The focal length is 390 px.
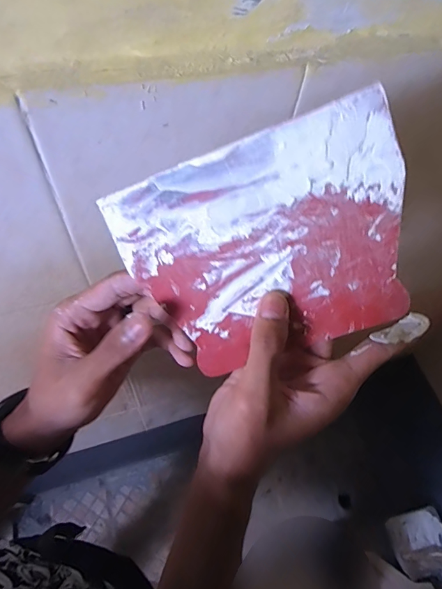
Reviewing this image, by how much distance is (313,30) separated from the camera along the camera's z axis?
0.913 feet

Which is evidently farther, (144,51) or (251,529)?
(251,529)

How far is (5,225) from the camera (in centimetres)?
32.9

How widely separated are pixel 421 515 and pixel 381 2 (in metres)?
1.546

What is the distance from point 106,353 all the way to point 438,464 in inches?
58.01

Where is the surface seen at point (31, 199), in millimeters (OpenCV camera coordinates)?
(-152, -76, 316)

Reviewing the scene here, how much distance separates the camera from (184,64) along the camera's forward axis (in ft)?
0.871

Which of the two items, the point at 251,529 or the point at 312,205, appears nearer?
the point at 312,205

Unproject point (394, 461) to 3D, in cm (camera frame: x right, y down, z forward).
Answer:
(64.6, 62.2, 147.0)

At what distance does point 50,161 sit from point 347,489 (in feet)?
5.570

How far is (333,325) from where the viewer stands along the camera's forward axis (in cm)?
25.2

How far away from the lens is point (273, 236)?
9.42 inches

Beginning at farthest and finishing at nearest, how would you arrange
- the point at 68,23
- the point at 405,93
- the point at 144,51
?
the point at 405,93, the point at 144,51, the point at 68,23

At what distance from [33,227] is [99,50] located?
15.9 cm

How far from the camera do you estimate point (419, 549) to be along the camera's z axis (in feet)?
4.331

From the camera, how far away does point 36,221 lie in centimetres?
33.8

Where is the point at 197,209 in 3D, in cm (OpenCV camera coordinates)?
(-1.5, -5.2, 23.9)

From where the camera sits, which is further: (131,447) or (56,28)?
(131,447)

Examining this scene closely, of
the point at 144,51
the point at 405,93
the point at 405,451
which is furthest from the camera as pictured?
the point at 405,451

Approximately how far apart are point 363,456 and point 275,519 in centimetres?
42.6

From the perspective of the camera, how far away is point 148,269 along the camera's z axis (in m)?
0.250

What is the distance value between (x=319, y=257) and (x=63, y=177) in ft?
0.681

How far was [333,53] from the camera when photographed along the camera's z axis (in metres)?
0.293
